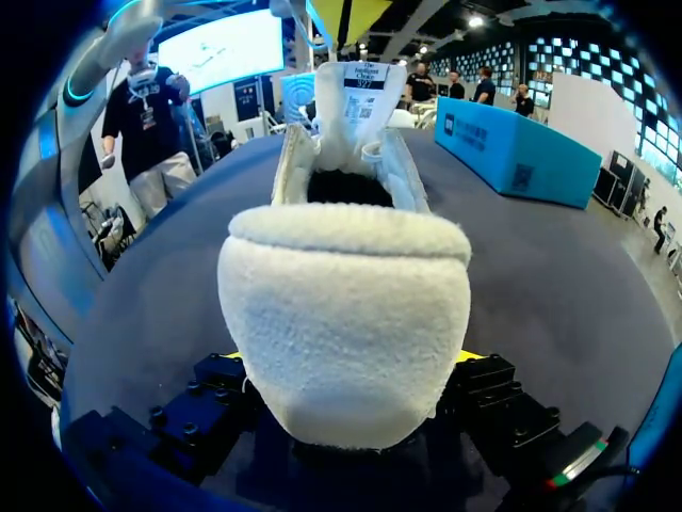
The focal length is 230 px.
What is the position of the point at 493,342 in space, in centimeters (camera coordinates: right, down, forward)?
(9.9, 5.8, 13.2)

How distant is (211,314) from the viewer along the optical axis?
155mm

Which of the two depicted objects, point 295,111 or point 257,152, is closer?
point 257,152

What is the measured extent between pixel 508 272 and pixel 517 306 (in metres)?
0.042

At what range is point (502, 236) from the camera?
0.222 meters

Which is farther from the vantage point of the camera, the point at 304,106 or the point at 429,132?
the point at 304,106

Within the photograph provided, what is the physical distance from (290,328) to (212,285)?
0.180 metres

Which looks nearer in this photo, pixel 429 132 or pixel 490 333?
pixel 490 333

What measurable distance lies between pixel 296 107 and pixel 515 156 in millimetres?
3042

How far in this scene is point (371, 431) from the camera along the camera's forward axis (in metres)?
0.050

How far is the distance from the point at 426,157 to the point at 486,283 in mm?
355

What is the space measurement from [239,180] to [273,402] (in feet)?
1.404

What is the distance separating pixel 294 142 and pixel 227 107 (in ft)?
16.289

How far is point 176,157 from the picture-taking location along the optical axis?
865 mm

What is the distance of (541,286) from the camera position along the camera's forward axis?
6.43 inches

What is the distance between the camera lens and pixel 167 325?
0.469 ft

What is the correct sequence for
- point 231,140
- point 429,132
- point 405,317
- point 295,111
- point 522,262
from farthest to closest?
point 231,140 > point 295,111 > point 429,132 > point 522,262 > point 405,317

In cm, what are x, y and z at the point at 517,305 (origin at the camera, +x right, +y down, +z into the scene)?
(13.7, 3.7, 15.2)

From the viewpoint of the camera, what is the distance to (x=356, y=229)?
45 millimetres

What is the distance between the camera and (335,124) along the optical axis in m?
0.141

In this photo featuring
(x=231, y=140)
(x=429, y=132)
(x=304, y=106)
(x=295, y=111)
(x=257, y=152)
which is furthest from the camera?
(x=231, y=140)

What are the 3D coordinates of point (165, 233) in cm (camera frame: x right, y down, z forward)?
(-29.8, -4.6, 25.6)

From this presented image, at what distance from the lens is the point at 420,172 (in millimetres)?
357
